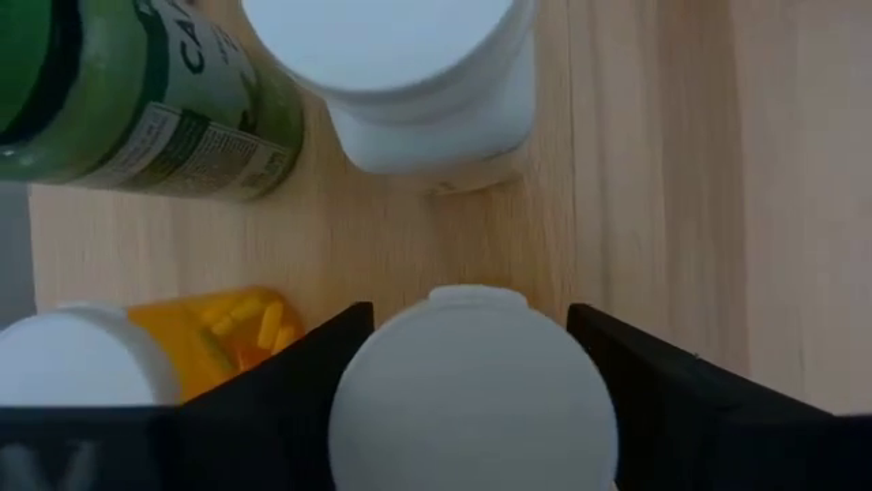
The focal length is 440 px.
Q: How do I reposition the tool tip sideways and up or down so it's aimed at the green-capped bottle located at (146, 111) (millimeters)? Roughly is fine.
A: left by 68, up by 52
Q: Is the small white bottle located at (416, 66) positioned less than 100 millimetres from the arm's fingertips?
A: yes
